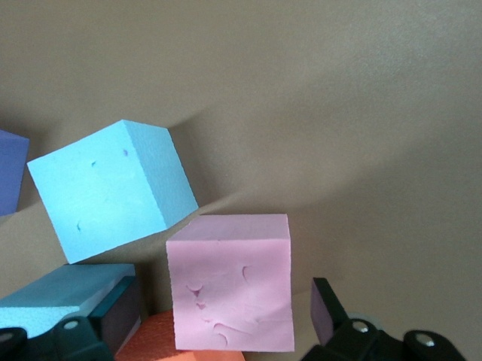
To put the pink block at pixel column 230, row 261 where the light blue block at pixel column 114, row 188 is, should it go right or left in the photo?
left

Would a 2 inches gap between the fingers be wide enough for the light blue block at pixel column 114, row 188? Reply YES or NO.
NO

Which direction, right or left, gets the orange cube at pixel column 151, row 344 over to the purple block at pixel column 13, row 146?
left

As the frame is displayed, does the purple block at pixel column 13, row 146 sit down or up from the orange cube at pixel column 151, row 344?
up

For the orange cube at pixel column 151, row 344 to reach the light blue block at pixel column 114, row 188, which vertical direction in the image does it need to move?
up

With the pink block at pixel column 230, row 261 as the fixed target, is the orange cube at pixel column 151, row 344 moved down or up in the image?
up

